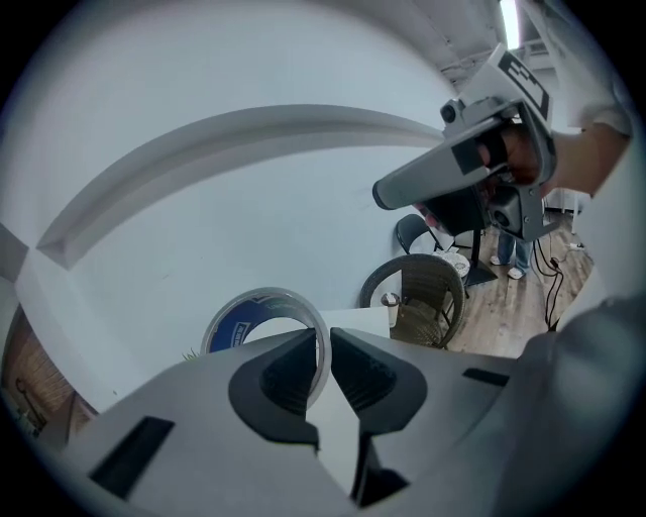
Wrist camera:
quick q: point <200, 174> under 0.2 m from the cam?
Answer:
no
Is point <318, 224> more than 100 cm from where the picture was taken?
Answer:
no
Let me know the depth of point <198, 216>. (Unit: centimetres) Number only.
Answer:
47.3
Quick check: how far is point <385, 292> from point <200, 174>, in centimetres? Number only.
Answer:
122.2
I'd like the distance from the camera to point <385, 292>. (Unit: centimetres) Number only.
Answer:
102.9
